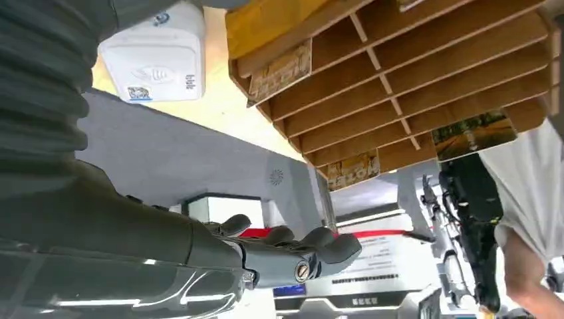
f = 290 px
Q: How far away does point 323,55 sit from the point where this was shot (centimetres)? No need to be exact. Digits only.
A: 21
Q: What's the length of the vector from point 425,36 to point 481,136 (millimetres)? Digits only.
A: 91
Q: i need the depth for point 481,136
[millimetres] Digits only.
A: 224
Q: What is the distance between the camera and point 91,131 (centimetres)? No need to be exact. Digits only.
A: 183
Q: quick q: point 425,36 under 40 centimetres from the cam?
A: yes
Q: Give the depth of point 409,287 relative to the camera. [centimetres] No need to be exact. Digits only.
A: 676
